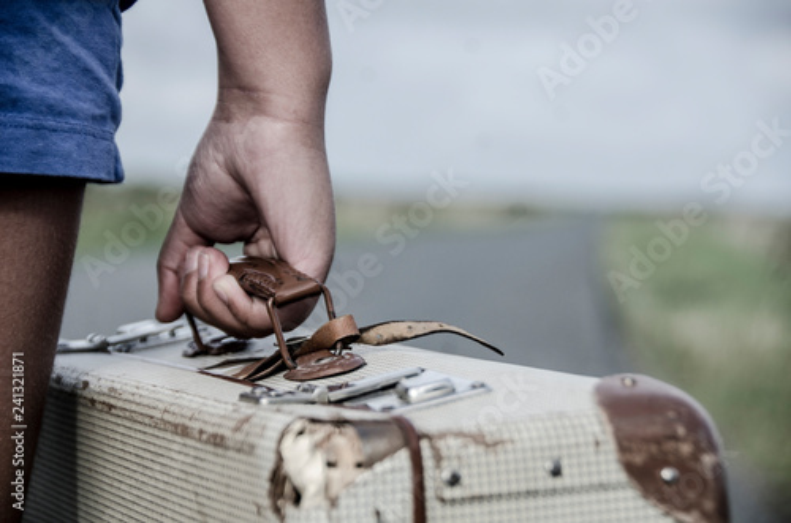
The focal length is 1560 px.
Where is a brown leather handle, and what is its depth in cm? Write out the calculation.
Location: (274, 293)
Endpoints: (187, 315), (323, 285)
Size in pixels = √((323 − 187)² + (315 − 285)²) = 139 px
Physical size ≈ 6.5 cm
Depth = focal length × physical size ÷ size in pixels = 1560 × 6.5 ÷ 139 = 72.9 cm
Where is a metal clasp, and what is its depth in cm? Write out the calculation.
Location: (372, 392)
Endpoints: (239, 395), (486, 386)
Size in pixels = √((486 − 239)² + (395 − 386)²) = 247 px
Physical size ≈ 10.1 cm
Depth = focal length × physical size ÷ size in pixels = 1560 × 10.1 ÷ 247 = 63.8 cm
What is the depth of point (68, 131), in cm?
64.7
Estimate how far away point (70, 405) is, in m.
0.75
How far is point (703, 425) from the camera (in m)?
0.61
